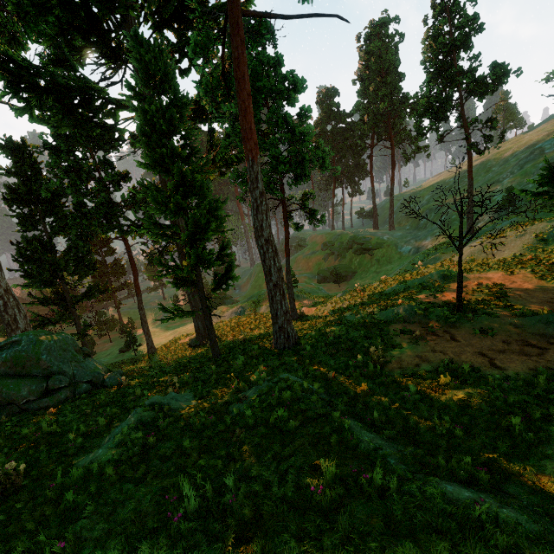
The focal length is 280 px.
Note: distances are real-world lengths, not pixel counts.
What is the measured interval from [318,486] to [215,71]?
24.8 meters

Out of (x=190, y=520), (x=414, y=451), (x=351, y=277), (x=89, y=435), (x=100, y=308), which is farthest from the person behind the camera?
(x=100, y=308)

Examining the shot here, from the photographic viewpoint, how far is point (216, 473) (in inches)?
202

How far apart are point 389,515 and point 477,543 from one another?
967 mm

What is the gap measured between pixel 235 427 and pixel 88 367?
43.6 feet

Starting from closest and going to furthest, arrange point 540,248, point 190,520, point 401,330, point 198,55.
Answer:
point 190,520 → point 401,330 → point 198,55 → point 540,248

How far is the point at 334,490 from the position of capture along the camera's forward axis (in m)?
4.12

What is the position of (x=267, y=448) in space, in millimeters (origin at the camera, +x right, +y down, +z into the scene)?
(-193, 3334, 5375)

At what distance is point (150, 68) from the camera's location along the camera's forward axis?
496 inches

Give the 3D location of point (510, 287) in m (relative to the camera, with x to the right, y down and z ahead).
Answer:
(11.50, 0.53, 13.66)

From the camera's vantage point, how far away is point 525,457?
4.99 meters

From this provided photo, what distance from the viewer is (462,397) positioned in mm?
6957

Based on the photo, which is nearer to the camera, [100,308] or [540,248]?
[540,248]

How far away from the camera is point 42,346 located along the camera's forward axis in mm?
14391

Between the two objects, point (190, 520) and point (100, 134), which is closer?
point (190, 520)

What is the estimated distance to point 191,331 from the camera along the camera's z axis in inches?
1480

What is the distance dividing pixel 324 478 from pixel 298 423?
1.62m

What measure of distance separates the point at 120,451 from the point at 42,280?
2896 centimetres

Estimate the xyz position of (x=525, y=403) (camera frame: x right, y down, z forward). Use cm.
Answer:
(552, 282, 616)

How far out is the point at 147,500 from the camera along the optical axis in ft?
16.0

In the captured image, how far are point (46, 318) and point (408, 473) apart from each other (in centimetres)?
3447

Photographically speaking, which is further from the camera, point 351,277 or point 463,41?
point 351,277

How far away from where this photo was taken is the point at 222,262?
15.6 meters
